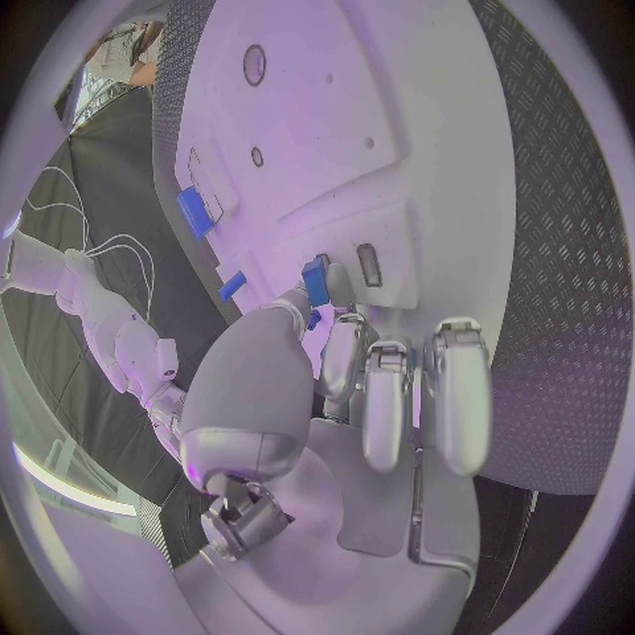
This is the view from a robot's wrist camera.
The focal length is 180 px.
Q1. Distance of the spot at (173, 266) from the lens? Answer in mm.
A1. 754

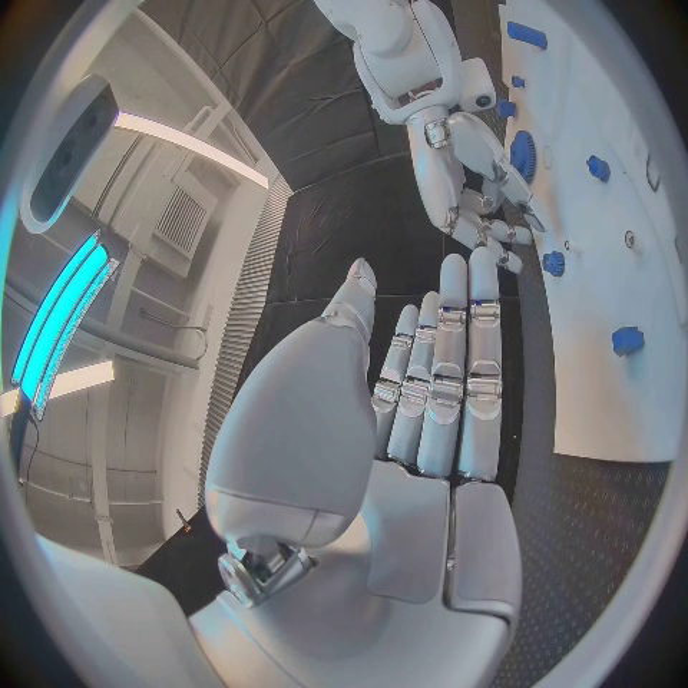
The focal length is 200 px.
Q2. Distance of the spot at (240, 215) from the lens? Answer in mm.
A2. 1687

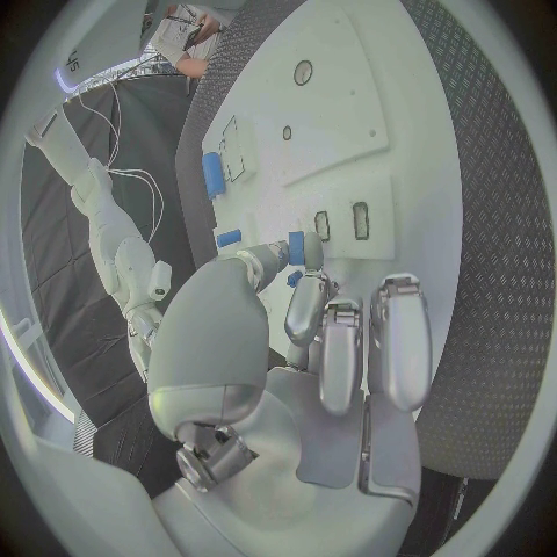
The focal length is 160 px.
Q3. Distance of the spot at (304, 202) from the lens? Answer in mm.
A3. 145

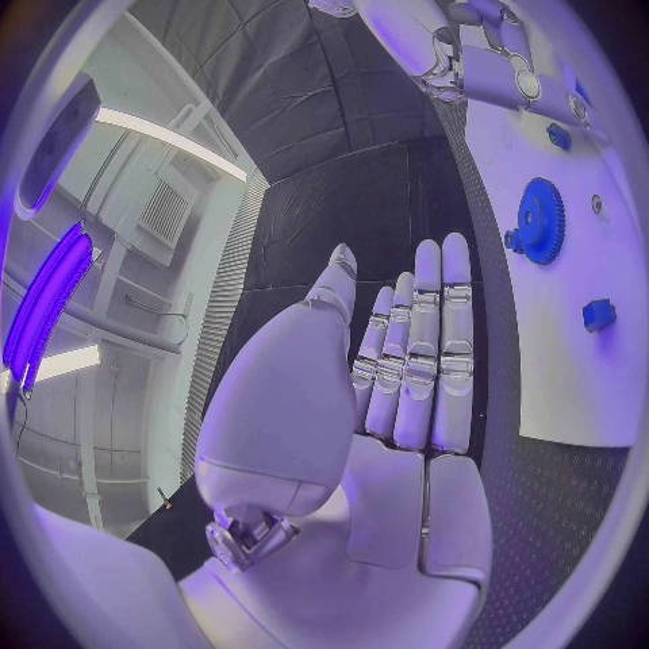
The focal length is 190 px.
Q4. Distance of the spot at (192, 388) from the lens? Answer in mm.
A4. 1237

